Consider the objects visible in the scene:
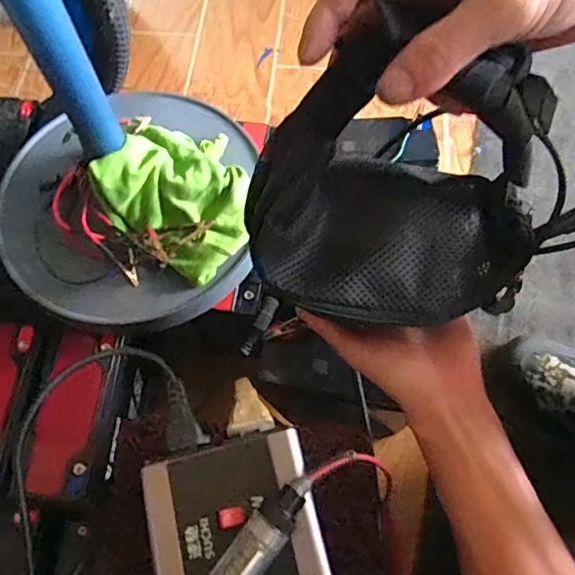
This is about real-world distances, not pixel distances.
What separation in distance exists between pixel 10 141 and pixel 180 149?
267mm

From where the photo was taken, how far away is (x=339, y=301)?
0.325 metres

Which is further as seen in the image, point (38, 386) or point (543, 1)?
point (38, 386)

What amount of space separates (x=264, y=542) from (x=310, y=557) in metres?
0.034

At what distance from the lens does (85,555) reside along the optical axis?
53.9 cm

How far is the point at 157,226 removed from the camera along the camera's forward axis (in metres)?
0.516

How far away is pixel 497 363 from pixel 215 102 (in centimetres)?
60.6

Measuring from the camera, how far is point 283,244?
319 millimetres

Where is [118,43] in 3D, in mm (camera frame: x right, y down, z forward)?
(-194, -280, 596)

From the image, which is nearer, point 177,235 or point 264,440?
point 264,440

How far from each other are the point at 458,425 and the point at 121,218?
36.5 centimetres

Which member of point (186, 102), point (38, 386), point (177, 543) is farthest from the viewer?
point (186, 102)

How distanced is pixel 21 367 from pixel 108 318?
0.396 feet

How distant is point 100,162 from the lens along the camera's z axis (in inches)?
18.61

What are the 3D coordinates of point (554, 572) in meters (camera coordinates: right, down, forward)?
(0.163, 0.174, 0.316)

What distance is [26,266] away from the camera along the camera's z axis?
21.24 inches

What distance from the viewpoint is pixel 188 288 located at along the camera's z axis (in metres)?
0.527

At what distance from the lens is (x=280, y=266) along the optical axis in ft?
1.044

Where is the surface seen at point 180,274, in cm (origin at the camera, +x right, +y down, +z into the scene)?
(-10.8, -1.3, 52.6)

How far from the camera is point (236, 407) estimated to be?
0.360 meters

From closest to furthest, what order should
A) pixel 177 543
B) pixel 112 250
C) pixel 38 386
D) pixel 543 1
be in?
pixel 543 1
pixel 177 543
pixel 112 250
pixel 38 386

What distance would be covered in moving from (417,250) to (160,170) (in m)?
0.281

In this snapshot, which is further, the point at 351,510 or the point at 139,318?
the point at 139,318
